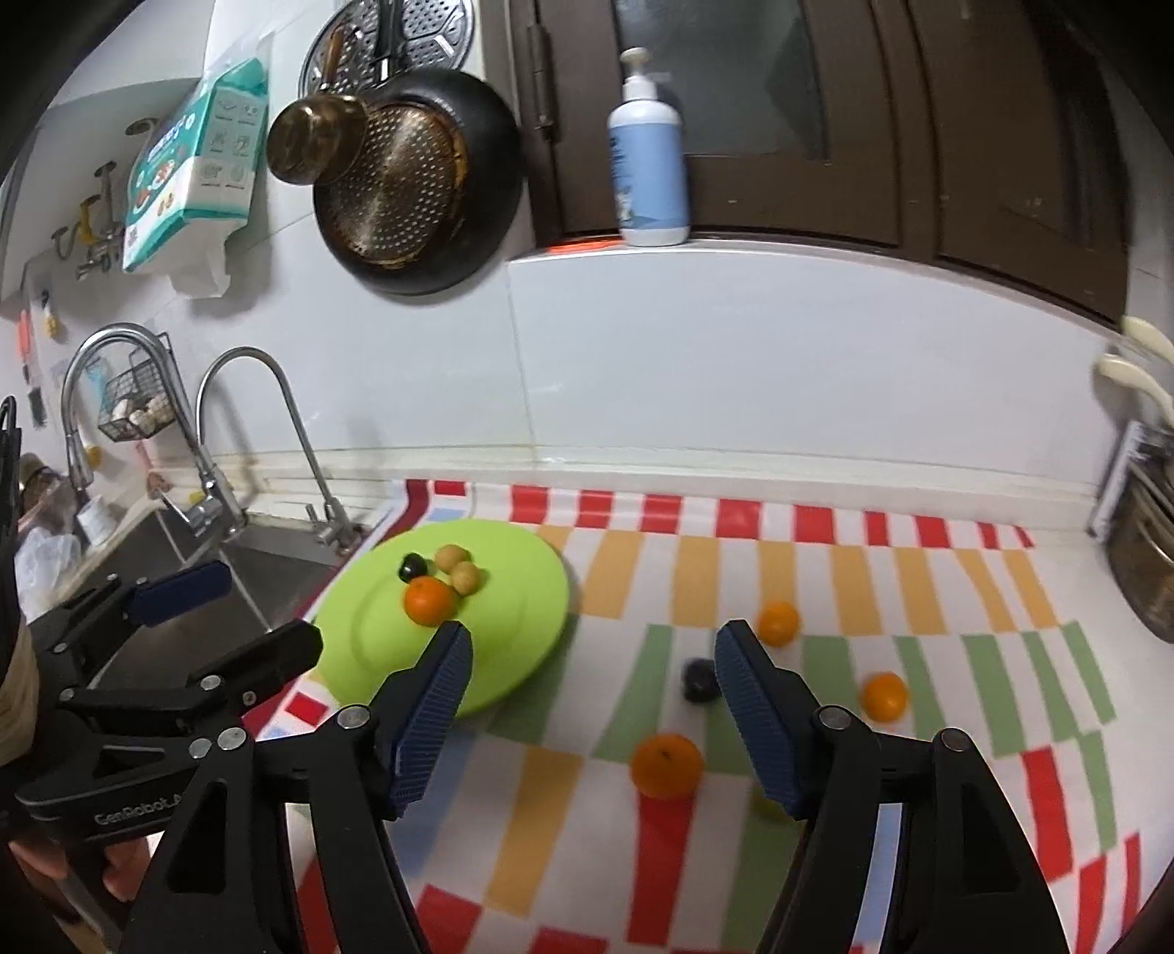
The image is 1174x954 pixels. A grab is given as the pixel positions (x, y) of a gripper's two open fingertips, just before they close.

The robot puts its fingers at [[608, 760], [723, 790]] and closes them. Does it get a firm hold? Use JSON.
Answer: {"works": true}

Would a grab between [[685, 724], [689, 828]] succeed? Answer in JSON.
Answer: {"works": true}

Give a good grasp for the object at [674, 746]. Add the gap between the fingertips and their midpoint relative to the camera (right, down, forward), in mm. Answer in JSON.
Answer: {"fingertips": [[612, 770], [720, 777]], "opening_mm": 61, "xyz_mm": [40, 152, 220]}

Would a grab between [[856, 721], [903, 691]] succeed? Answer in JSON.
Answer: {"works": true}

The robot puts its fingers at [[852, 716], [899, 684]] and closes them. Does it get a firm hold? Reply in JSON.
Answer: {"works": true}

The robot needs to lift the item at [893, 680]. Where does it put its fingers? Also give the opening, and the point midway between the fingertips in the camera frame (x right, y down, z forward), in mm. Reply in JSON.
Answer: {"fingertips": [[864, 666], [894, 749]], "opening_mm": 68, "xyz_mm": [185, 131, 230]}

